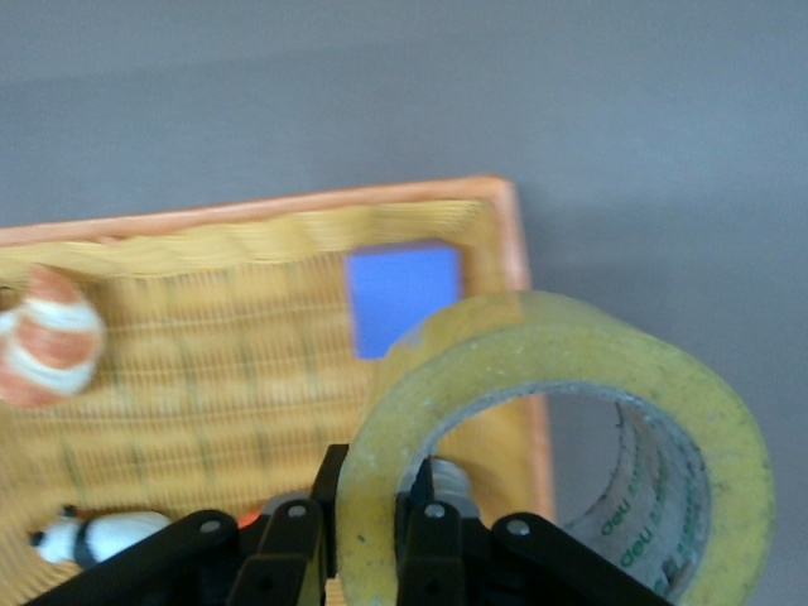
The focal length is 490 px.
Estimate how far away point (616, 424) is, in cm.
37.1
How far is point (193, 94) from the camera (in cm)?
31.7
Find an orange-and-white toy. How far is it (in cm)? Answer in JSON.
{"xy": [52, 335], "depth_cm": 29.1}
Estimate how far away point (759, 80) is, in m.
0.330
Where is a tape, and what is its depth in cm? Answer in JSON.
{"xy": [506, 340], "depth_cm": 11.5}
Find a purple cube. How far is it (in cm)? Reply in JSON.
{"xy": [400, 296], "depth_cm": 27.6}
